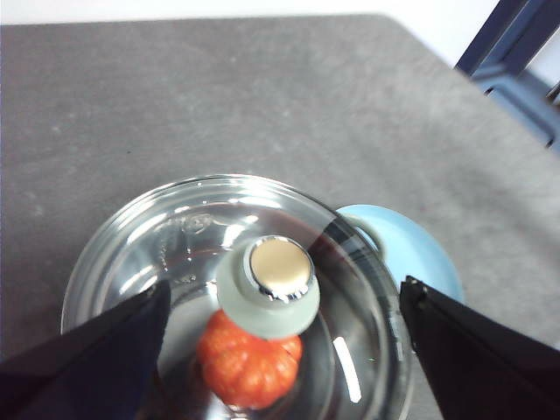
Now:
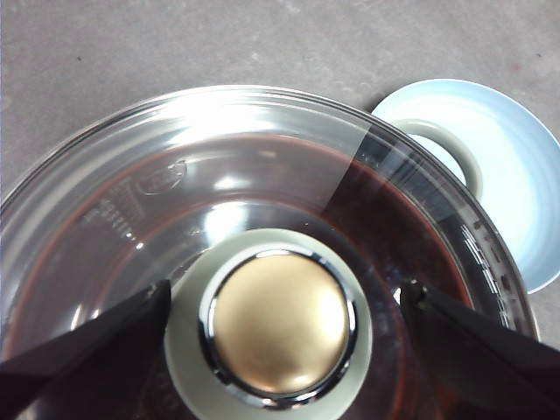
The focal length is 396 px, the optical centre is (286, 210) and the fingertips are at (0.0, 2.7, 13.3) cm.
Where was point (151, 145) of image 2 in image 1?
[201, 200]
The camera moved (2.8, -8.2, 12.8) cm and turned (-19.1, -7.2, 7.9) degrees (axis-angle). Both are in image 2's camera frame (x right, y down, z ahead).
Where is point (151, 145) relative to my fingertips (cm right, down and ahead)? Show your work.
Same point in image 1: (201, 200)
Lens distortion: small
Corrected for the turn = (201, 200) rotated by (19.1, 7.2, -7.9) degrees = (239, 73)
Parallax in x = 239 - 151 = 88 px
Pixels from centre = 239 - 286 = -47 px
Depth = (focal length * move right - pixels from centre * move ahead) / parallax = (396 * 2.8 - (-47) * 12.8) / 88 = (1108.8 - (-601.6)) / 88 = 1710.4 / 88 = 19.4 cm
Right of the camera = (x - centre x) * depth / focal length = (151 - 286) * 19.4 / 396 = -6.6 cm
Down from the camera = (y - centre y) * depth / focal length = (145 - 210) * 19.4 / 396 = -3.2 cm
From the fingertips = (right, down, depth) - fingertips = (-6.6, -3.2, 19.4) - (0.0, 2.7, 13.3) = (-6.6, -5.9, 6.1) cm
Between the fingers? no
